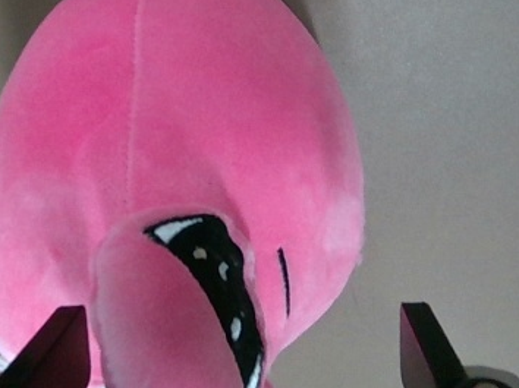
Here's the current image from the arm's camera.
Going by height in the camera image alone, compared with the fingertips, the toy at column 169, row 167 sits higher.
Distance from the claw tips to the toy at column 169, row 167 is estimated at 49 mm.
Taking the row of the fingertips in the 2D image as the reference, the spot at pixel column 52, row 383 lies below it.
